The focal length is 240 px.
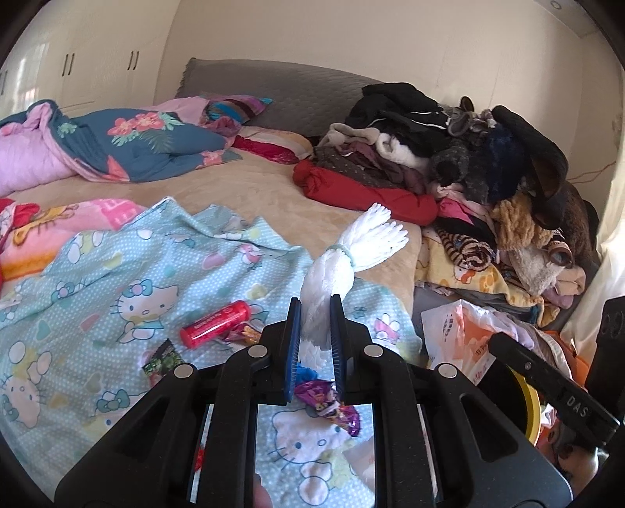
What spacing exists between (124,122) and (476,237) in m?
1.37

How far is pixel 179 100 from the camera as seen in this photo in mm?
1039

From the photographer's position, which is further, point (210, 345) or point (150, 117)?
point (150, 117)

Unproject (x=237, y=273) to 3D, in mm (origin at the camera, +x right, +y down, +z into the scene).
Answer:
(-117, 38, 364)

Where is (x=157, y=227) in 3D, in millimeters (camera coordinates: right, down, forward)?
(-301, -42, 398)

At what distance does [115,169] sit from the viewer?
0.53 metres

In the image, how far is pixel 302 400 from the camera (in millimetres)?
226

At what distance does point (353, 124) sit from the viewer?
3.019ft

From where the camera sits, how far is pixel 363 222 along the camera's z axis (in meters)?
0.18

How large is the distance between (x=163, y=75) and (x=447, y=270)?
3151 mm

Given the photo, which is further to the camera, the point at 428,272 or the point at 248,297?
the point at 428,272

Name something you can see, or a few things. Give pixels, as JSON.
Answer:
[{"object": "bedsheet", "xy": [97, 274]}, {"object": "white foam net", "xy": [354, 250]}]

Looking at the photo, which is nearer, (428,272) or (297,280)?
(297,280)

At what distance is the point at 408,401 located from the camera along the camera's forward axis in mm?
54

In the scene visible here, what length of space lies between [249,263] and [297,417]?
0.25 metres

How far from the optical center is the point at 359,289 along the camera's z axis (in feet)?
1.27

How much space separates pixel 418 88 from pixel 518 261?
126.4 centimetres

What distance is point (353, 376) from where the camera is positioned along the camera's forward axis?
7.1 centimetres
